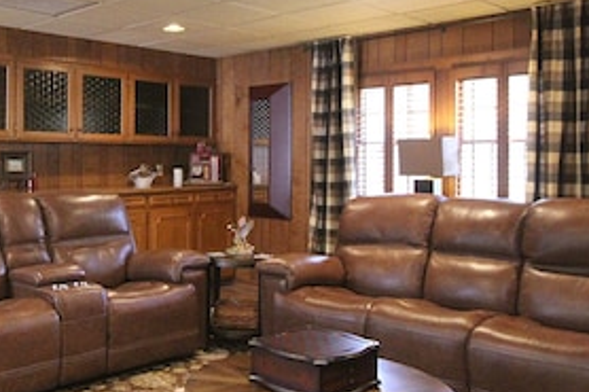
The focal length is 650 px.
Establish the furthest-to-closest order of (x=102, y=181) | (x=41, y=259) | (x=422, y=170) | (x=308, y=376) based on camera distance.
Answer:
1. (x=102, y=181)
2. (x=422, y=170)
3. (x=41, y=259)
4. (x=308, y=376)

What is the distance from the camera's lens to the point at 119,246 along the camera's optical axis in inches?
177

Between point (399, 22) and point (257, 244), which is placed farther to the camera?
point (257, 244)

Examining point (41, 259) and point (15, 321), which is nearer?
point (15, 321)

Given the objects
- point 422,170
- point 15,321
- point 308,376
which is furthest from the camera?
point 422,170

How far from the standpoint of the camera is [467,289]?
3.97m

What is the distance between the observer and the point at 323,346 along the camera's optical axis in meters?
2.54

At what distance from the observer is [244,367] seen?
2701 mm

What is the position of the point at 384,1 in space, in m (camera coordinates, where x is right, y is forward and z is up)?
(0.63, 4.81, 1.42)

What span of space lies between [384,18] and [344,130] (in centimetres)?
117

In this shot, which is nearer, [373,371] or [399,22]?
[373,371]

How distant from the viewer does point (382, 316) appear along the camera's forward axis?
3.70m

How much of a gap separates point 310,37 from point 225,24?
40.0 inches

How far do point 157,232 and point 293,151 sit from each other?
62.9 inches

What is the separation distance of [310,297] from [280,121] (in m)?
3.05

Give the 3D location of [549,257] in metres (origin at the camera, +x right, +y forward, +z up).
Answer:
(1.37, 3.82, -0.33)

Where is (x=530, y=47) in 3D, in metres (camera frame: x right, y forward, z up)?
(1.73, 5.14, 1.12)

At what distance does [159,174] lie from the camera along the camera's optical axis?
6787 mm

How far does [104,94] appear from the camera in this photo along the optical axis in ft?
19.9

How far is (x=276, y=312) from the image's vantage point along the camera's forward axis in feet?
13.4

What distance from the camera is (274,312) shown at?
13.5 feet

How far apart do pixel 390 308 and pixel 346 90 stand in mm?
2868

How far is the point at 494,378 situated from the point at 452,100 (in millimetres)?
2912
